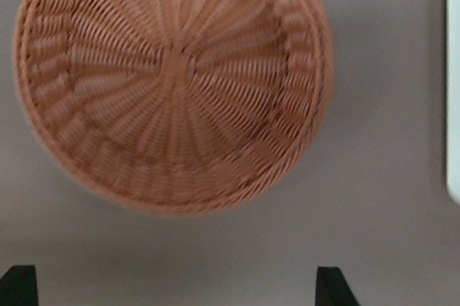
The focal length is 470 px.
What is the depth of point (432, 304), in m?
0.579
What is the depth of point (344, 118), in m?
0.501
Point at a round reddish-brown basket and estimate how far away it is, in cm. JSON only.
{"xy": [176, 70], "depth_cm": 47.5}
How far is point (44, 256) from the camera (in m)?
0.567
